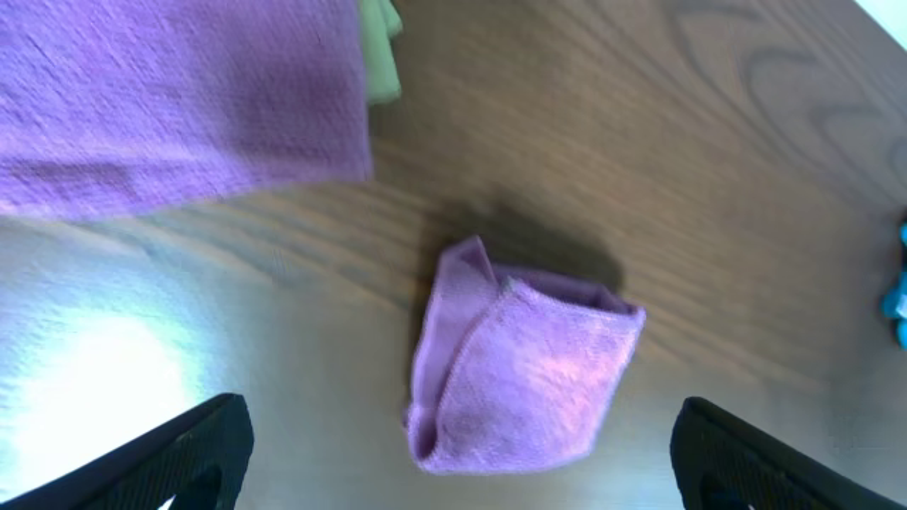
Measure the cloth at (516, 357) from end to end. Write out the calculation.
Actual size: about 12.8 cm
Endpoints: (473, 473), (548, 274)
Apparent size = sqrt((548 - 473)^2 + (473 - 274)^2) = 213 px
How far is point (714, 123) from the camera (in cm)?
36.0
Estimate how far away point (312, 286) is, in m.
0.25
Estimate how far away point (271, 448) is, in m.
0.26
